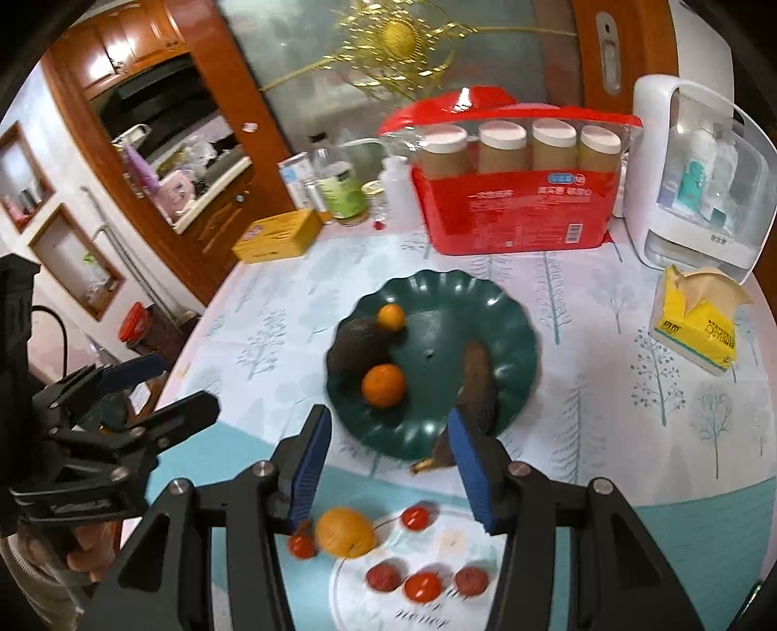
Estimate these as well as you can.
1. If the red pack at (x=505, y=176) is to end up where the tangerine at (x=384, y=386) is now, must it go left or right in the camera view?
left
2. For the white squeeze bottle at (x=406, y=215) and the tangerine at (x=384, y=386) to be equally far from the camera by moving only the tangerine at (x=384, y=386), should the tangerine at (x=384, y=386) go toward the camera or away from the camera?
away from the camera
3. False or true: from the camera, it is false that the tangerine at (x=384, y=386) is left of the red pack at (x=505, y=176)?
false
